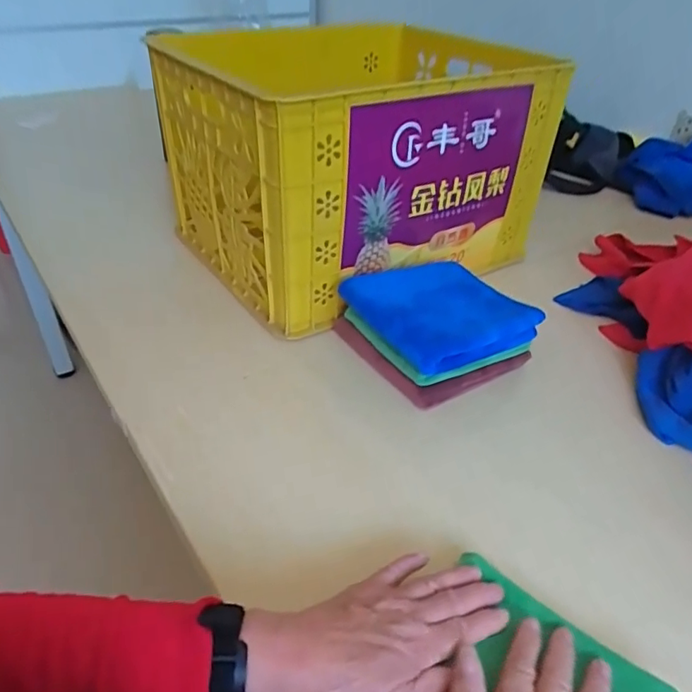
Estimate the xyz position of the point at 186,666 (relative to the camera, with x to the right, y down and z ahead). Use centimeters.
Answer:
(-9.6, 19.4, 33.5)

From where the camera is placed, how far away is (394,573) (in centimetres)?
41.4

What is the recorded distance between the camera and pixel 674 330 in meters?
0.626

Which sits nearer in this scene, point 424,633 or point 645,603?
point 424,633

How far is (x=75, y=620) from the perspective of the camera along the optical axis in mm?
335

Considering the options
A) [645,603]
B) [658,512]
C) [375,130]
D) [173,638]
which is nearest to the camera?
[173,638]

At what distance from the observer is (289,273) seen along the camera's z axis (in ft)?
2.220

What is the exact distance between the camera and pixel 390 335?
59.3 centimetres

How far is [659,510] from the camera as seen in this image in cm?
53.4

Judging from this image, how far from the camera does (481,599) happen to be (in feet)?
1.320

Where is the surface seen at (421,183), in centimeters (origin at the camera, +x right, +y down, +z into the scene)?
(9.7, -20.9, 71.2)

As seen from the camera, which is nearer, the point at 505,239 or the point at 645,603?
the point at 645,603

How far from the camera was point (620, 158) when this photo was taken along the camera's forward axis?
53.63 inches

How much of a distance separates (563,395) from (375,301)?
241 millimetres

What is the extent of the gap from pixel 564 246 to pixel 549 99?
39.8 centimetres

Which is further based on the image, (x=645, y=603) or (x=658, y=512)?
(x=658, y=512)

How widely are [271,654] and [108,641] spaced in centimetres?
9.9

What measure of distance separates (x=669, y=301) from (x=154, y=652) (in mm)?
637

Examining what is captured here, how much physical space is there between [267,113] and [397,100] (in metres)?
0.153

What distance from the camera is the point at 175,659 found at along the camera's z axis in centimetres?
33.5

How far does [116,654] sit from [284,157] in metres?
0.460

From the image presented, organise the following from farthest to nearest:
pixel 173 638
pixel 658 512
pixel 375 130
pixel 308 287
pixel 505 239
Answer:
1. pixel 505 239
2. pixel 308 287
3. pixel 375 130
4. pixel 658 512
5. pixel 173 638

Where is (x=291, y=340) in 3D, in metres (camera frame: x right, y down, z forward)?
(-0.071, -0.007, 0.722)
